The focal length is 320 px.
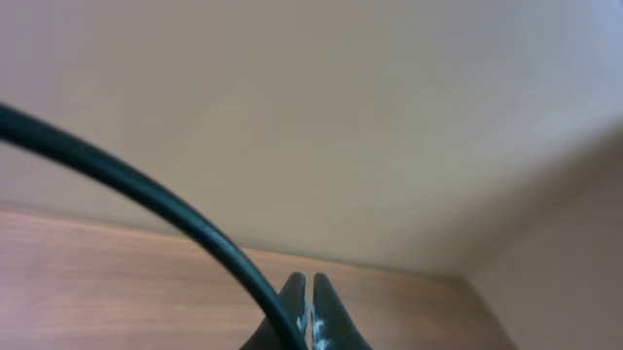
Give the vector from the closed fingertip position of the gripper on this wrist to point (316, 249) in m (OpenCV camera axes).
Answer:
(0.012, 0.144, 0.672)

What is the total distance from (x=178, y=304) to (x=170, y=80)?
1.152 feet

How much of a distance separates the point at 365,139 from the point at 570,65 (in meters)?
0.411

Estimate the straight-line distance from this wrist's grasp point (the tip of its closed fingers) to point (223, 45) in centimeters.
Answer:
40.4

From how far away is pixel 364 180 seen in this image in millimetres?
652

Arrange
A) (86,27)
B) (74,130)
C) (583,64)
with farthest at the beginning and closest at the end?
(583,64), (74,130), (86,27)

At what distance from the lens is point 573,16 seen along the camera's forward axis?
1.698 feet

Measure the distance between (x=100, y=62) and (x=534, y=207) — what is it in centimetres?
104.8

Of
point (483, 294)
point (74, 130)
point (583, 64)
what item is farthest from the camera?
point (483, 294)

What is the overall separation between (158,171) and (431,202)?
1.947 ft

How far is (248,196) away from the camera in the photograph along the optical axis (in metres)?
0.608

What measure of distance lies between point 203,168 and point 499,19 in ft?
1.758

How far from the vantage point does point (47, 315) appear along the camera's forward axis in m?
0.412

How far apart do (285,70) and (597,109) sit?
0.699 metres

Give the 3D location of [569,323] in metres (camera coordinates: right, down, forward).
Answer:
(0.686, 0.392, 0.831)

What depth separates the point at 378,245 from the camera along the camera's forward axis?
2.677 feet

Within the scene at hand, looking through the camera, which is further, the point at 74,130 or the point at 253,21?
the point at 74,130

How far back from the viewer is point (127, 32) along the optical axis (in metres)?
0.384

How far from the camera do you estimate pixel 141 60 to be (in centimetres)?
40.8

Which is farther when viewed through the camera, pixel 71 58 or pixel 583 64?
pixel 583 64

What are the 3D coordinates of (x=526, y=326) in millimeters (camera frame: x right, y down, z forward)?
(626, 440, 913)

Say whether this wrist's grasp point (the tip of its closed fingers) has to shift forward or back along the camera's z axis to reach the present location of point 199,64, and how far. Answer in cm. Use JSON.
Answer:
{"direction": "forward", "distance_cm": 33.4}

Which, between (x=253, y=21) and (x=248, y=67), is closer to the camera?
(x=253, y=21)

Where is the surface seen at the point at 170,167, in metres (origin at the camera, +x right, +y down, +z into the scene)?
(-0.235, -0.014, 0.524)

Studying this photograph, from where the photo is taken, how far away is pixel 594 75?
24.26 inches

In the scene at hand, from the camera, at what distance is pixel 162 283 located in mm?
523

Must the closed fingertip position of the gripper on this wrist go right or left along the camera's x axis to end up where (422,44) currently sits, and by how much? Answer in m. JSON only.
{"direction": "right", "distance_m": 0.172}
